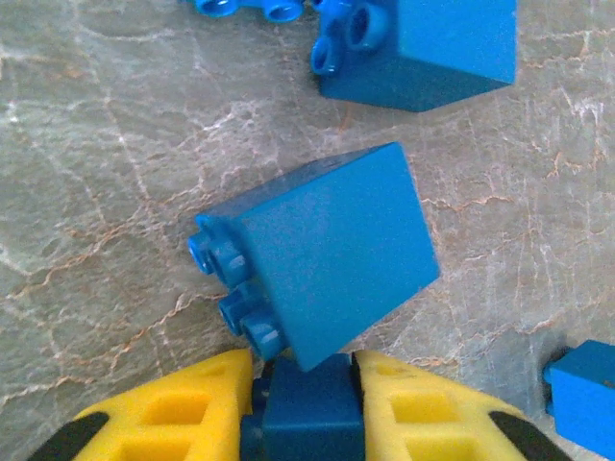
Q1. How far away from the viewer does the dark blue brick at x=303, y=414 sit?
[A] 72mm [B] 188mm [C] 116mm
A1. [A]

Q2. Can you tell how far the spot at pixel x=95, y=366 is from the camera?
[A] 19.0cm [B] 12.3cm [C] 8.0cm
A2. [C]

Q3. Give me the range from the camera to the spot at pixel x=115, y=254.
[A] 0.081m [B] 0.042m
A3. [A]

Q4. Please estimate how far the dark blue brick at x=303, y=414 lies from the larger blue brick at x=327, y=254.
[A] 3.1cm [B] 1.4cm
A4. [A]

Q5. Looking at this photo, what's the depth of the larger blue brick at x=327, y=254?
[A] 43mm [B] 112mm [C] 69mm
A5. [C]

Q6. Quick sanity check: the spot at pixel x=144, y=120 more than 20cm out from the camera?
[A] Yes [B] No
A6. [B]

